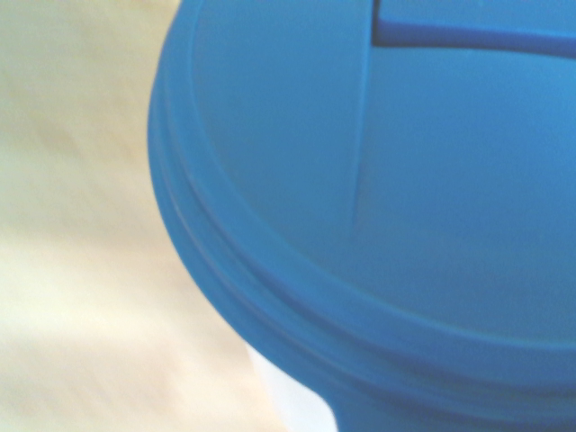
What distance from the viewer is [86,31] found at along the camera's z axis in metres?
0.384

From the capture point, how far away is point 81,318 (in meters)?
0.338

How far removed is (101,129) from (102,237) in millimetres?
74

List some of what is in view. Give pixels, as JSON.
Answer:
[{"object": "blue lid", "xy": [377, 207]}]

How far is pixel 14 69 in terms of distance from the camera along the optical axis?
37.3 centimetres

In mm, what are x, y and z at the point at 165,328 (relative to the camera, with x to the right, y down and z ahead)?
(-77, 73, 342)

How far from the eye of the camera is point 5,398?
1.049 ft

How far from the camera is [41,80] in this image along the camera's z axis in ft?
1.224

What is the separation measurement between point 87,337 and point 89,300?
0.023 m

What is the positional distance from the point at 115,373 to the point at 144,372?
17mm

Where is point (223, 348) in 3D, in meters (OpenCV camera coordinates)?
(-0.041, 0.086, 0.342)

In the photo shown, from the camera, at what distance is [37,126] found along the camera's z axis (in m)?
0.365

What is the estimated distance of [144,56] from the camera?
38.7 centimetres

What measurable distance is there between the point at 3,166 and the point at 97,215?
0.070m

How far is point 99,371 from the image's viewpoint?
33.1cm
